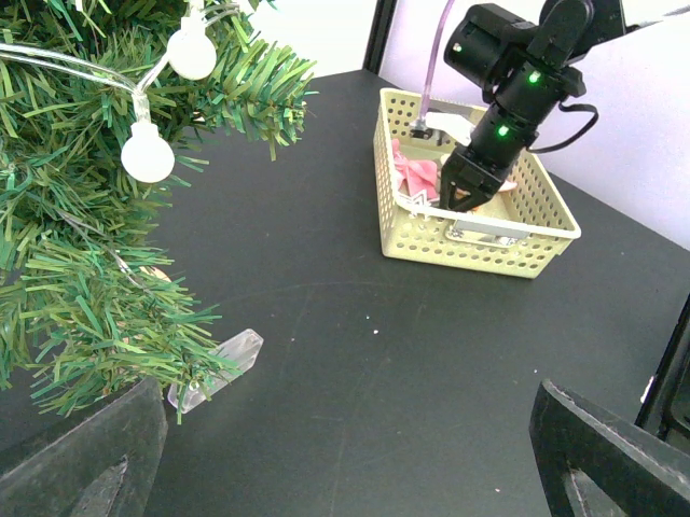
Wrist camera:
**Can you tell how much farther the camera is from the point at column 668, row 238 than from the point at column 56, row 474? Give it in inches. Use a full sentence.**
The difference in camera distance, the point at column 668, row 238 minus the point at column 56, row 474, is 24.7 inches.

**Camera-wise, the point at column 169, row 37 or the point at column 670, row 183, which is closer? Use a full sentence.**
Weighing the point at column 169, row 37 against the point at column 670, row 183 for camera distance, the nearer is the point at column 169, row 37.

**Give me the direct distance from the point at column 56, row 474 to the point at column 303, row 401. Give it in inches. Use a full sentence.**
The point at column 56, row 474 and the point at column 303, row 401 are 11.3 inches apart.

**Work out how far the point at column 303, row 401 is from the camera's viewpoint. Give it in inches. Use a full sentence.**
The point at column 303, row 401 has a depth from the camera of 13.3 inches.

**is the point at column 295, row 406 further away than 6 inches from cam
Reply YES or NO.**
YES.

